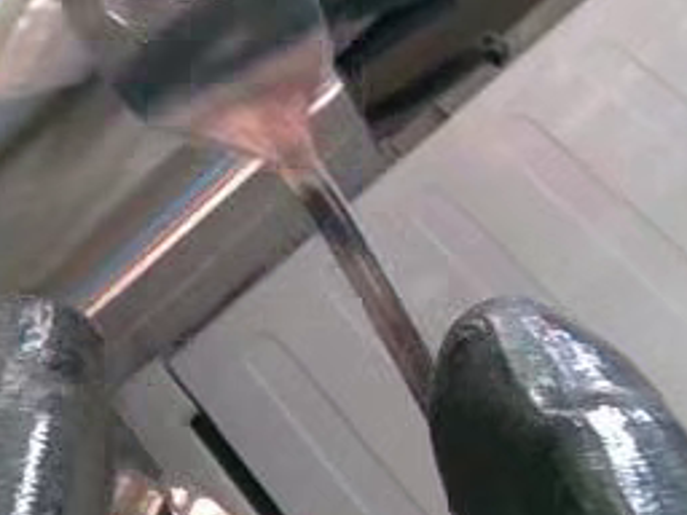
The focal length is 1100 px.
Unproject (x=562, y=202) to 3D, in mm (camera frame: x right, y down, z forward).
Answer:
(147, -37, 756)

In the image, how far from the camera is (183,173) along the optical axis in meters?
0.502

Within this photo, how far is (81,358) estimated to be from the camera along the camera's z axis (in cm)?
8.4

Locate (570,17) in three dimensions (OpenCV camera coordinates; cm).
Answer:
(16.0, -17.2, 79.9)

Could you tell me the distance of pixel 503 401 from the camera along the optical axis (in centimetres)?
8.5

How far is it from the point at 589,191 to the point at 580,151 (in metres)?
0.030

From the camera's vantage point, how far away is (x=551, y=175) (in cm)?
76.4

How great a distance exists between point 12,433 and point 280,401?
703 mm

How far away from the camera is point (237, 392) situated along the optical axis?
77.5 cm

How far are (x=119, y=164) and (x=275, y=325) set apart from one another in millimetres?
310

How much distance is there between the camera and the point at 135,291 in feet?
1.671

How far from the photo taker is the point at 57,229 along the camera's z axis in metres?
0.493

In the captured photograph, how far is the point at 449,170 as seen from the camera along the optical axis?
2.551ft

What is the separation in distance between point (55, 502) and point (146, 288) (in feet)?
1.486

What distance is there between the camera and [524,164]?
77.0 cm

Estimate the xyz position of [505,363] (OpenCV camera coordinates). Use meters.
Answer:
(0.013, 0.009, 0.088)
